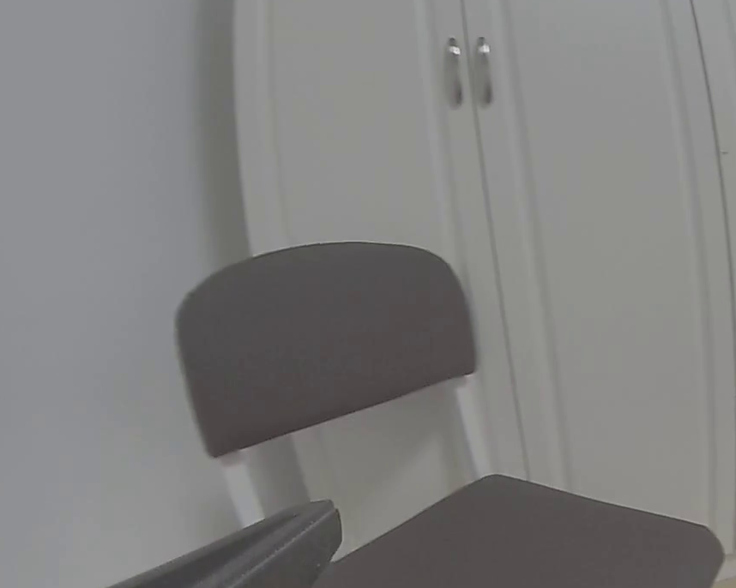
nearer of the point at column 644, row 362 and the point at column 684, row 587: point at column 684, row 587
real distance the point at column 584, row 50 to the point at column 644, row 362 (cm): 53
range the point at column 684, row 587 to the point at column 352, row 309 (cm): 47
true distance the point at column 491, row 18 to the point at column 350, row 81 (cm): 25
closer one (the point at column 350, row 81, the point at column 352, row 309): point at column 352, row 309
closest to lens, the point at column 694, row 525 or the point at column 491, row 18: point at column 694, row 525
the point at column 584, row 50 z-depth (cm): 59
